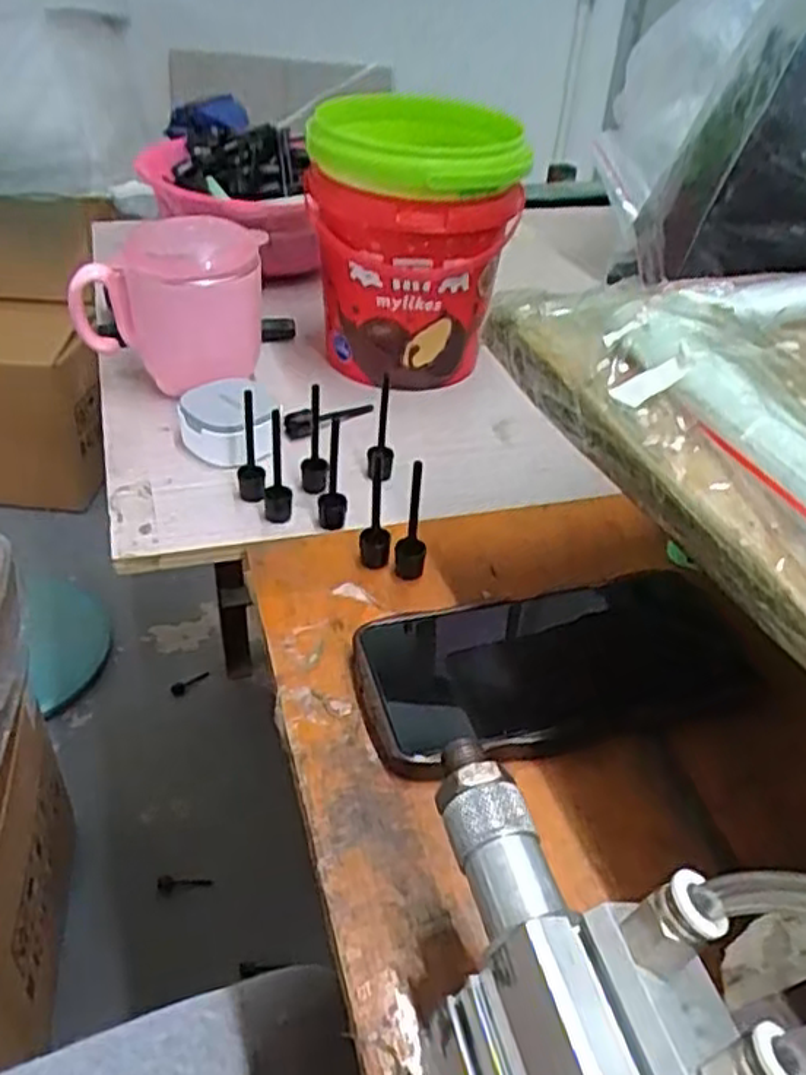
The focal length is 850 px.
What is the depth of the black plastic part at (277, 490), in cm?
43.7
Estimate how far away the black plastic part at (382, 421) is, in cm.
47.3
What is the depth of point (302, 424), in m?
0.526
